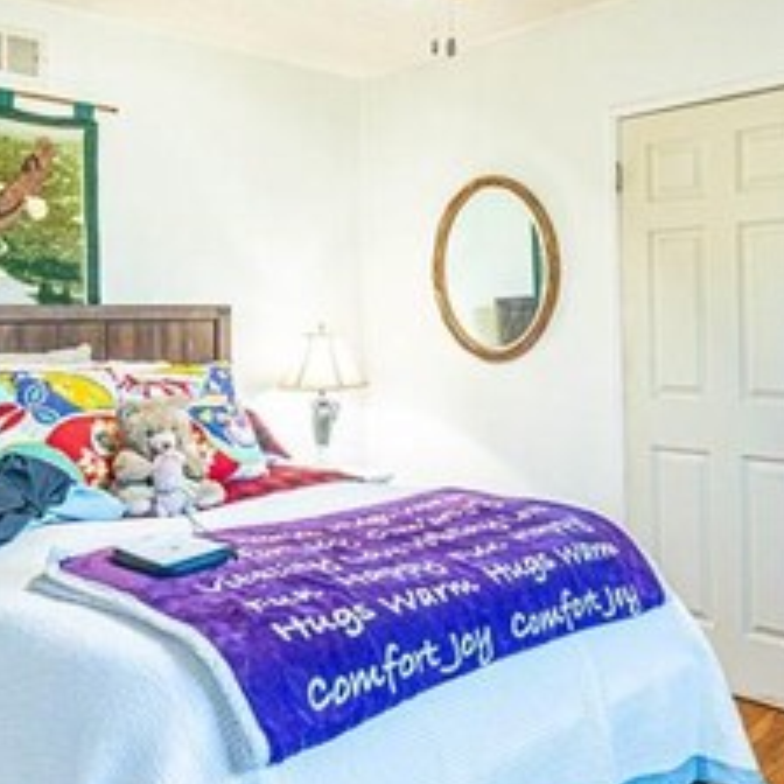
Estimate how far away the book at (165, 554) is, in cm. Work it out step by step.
Endpoints: (110, 560), (235, 554)
Physical size ≈ 25.1 cm
Size in pixels = sqrt((235 - 110)^2 + (560 - 554)^2) = 125 px
Focal length ≈ 1010 px
Depth = focal length * physical size / size in pixels = 1010 * 25.1 / 125 = 202.8 cm
